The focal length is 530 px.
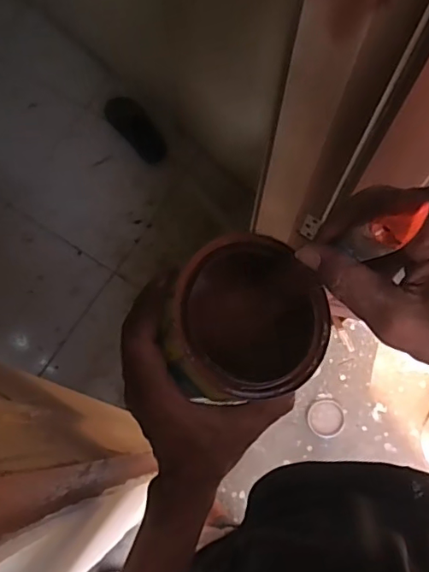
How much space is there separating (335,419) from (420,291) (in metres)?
1.132

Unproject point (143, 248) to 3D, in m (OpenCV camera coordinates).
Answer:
(-0.213, -0.110, 1.577)

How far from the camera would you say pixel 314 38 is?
48.9cm

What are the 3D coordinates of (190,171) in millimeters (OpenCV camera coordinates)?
(-71, -339, 1605)

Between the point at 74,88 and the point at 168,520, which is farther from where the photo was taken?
the point at 74,88

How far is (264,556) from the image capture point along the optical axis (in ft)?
1.319

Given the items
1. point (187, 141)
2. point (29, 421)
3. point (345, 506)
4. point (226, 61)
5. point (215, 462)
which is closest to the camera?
point (29, 421)

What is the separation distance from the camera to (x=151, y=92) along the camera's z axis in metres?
1.542

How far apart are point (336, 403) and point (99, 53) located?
1173 millimetres

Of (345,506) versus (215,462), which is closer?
(215,462)

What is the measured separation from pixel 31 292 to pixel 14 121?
1.853 feet

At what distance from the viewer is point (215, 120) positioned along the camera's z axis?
1.521 meters

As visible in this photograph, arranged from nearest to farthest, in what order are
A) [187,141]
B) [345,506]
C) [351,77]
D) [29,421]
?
1. [29,421]
2. [345,506]
3. [351,77]
4. [187,141]

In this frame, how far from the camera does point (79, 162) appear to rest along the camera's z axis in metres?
1.619

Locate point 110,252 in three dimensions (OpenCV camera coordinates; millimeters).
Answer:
(-305, -96, 1554)

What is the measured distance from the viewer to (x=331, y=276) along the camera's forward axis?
263 millimetres

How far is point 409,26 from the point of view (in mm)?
440

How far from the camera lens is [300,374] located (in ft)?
1.093

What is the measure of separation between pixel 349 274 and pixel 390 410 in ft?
3.854

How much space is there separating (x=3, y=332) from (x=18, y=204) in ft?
1.236

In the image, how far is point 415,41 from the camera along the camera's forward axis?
448 mm

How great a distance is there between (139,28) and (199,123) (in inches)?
11.15

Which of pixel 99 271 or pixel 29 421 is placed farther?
pixel 99 271
